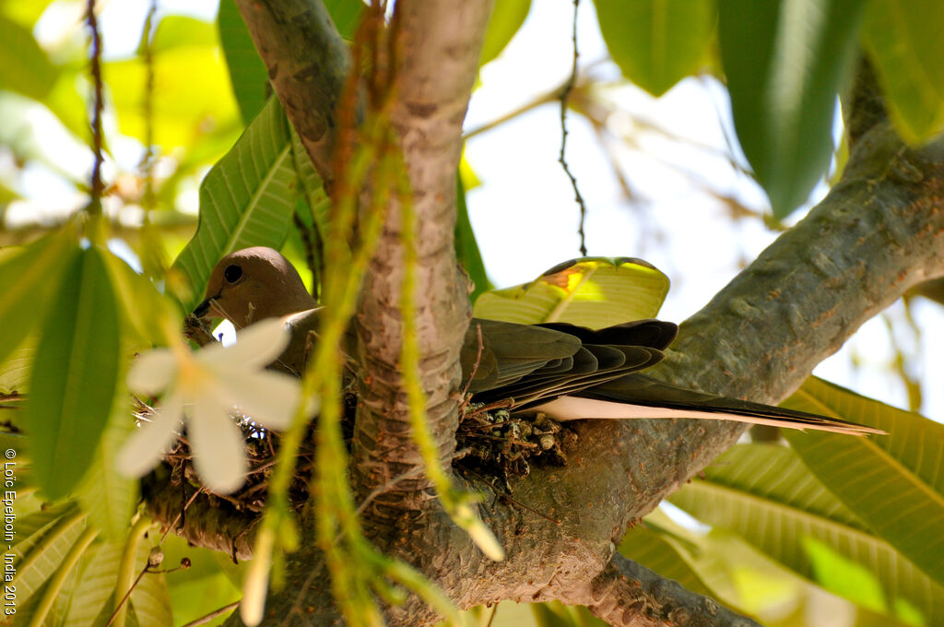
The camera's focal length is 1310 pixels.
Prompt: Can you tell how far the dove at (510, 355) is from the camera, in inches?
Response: Looking through the camera, the dove at (510, 355) is about 20.8 in away.

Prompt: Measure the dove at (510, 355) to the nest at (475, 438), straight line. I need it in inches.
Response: Going straight from the dove at (510, 355) to the nest at (475, 438) covers 1.4 in.

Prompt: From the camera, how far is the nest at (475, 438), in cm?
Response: The camera sees the nest at (475, 438) at a depth of 52.9 cm.

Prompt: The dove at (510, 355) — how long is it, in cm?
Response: Along its longest axis, the dove at (510, 355) measures 27.8 cm.

